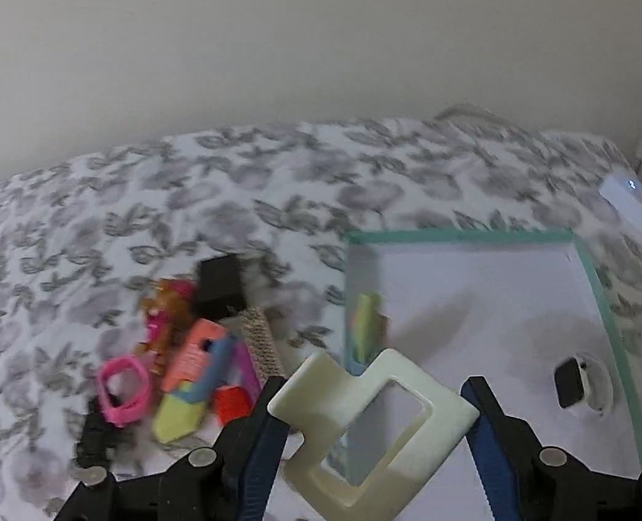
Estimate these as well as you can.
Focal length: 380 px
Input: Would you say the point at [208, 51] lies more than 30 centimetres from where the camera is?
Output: Yes.
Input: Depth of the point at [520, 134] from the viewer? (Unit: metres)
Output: ~0.467 metres.
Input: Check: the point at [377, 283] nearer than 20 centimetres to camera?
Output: No.
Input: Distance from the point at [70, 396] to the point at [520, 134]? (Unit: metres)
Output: ~0.633 metres.
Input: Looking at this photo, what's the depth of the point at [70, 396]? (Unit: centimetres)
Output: ~28.9 centimetres.
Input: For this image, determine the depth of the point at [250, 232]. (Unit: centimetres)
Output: ~38.5 centimetres.
